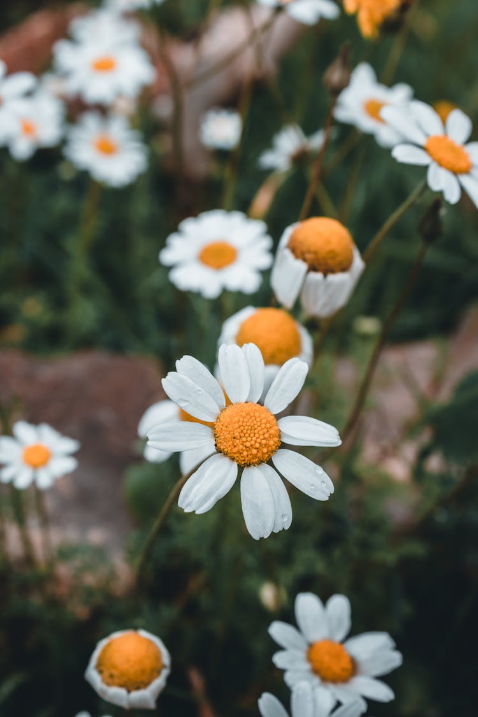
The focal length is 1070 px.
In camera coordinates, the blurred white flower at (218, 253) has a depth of 30 cm.
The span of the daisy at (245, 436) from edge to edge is 4 cm.
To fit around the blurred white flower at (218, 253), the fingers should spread 3 cm.
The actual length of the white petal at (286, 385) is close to 1 cm.
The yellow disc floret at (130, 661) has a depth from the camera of 22 cm.
